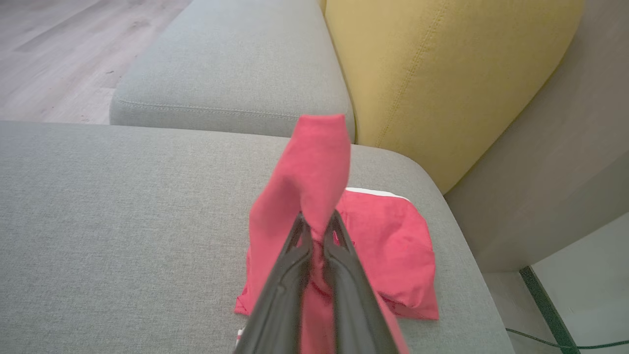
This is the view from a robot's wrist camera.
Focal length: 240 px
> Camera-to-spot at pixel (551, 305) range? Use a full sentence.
Seen from the camera, the spot at pixel (551, 305) lies at a depth of 0.729 metres.
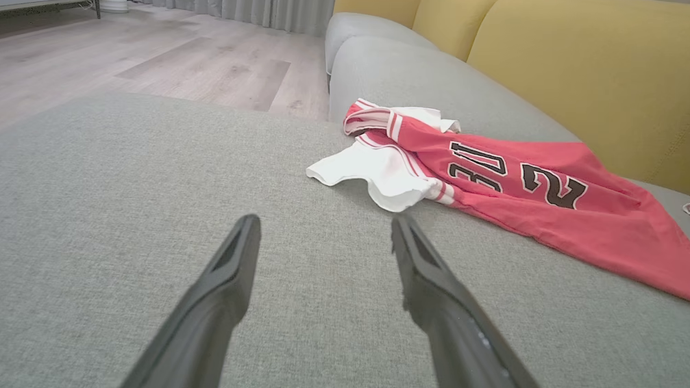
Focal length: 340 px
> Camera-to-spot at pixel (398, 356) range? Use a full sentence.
Seen from the camera, the spot at pixel (398, 356) lies at a depth of 0.193 metres.
